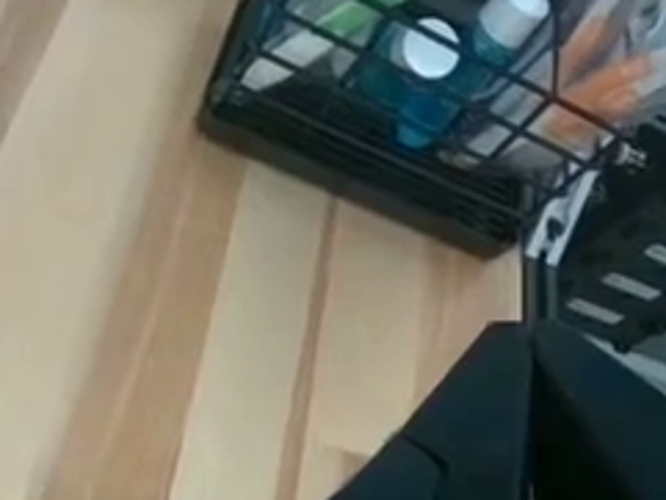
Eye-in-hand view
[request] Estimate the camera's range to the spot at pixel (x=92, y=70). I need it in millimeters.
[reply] I'd say 379 millimeters.
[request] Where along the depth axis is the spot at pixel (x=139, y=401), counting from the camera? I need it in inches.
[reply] That's 12.6 inches.
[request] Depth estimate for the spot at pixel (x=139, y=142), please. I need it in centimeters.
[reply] Around 37.2 centimeters.
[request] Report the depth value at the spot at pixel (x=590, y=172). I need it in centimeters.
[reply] Close to 41.4 centimeters.
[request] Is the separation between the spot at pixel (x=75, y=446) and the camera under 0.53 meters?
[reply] Yes
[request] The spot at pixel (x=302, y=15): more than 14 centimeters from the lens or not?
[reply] Yes
